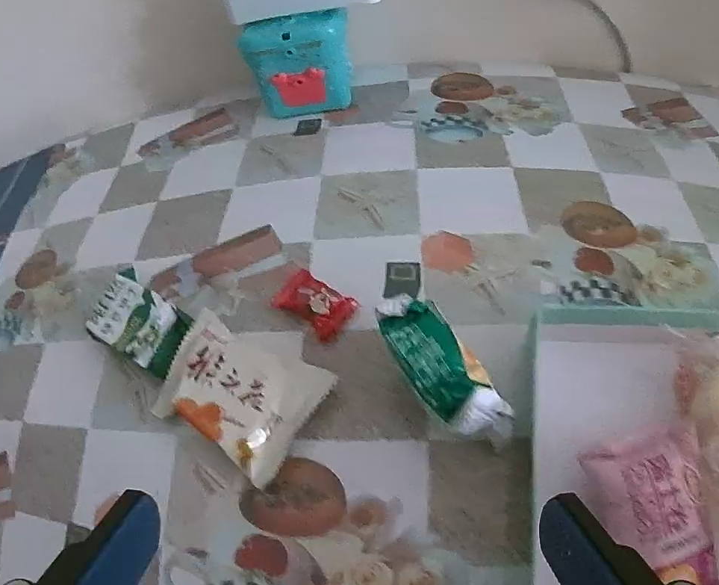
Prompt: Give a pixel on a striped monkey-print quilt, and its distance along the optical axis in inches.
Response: striped monkey-print quilt not found

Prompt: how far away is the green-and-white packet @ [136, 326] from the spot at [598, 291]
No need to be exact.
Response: 10 inches

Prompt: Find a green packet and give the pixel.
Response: [438, 367]

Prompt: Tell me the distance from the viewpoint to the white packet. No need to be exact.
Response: 8 inches

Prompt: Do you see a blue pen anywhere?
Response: no

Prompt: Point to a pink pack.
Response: [647, 491]

